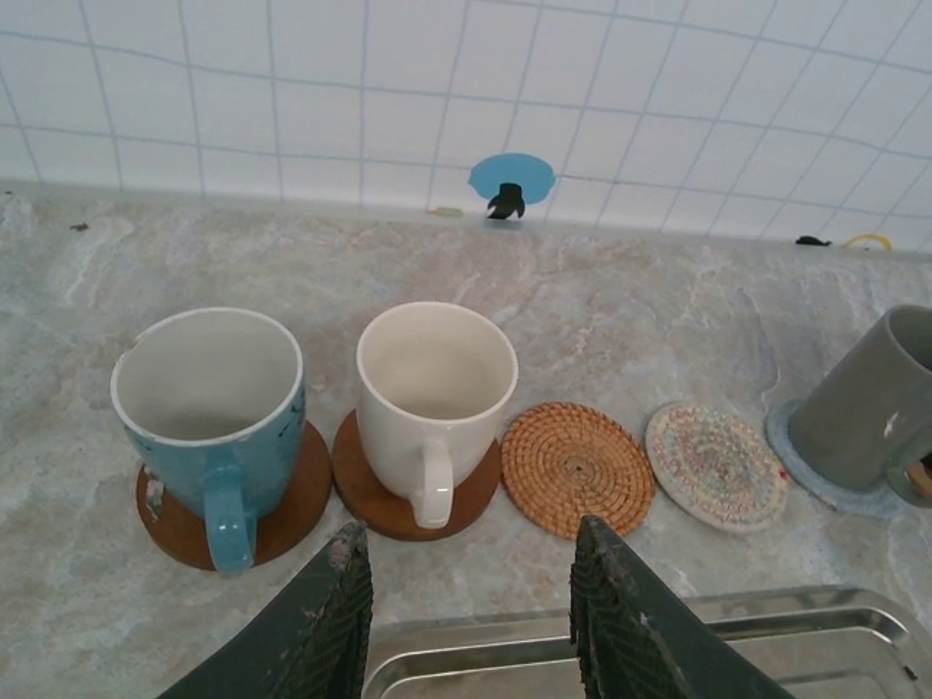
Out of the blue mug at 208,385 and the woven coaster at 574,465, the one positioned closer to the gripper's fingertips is the blue mug.
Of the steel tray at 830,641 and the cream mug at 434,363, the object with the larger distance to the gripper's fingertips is the steel tray.
